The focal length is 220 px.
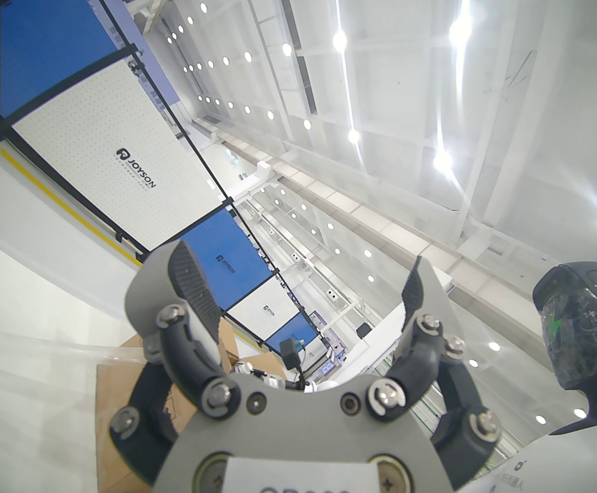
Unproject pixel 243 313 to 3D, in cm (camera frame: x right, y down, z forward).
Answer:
(-102.5, 112.4, 371.1)

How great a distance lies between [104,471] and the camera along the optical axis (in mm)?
282

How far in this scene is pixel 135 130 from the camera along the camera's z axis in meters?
1.783

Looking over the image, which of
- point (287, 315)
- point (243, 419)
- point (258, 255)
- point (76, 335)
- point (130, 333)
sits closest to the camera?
point (243, 419)

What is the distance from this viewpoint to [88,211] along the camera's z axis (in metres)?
1.913

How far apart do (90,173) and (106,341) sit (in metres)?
2.023

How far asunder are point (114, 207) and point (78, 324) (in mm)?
2055

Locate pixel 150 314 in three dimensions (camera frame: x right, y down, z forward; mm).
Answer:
(-56, 24, 78)

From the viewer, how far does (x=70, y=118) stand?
1.511 meters

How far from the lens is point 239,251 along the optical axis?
9.924ft

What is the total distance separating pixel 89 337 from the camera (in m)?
0.441

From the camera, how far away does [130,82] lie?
161.2 centimetres

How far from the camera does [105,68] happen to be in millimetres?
1483

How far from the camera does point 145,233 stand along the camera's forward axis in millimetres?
2230

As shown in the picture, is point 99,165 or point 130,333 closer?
point 130,333

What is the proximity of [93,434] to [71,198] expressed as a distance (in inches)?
90.87

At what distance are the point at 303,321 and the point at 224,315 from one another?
73.63 inches

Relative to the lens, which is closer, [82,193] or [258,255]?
[82,193]

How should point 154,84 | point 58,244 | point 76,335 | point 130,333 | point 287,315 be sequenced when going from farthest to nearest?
1. point 287,315
2. point 154,84
3. point 58,244
4. point 130,333
5. point 76,335

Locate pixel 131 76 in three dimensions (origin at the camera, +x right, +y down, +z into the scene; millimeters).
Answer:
(-1336, -1305, 1594)

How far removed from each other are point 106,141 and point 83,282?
3.754ft

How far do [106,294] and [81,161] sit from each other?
1104 mm

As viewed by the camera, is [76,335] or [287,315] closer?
[76,335]
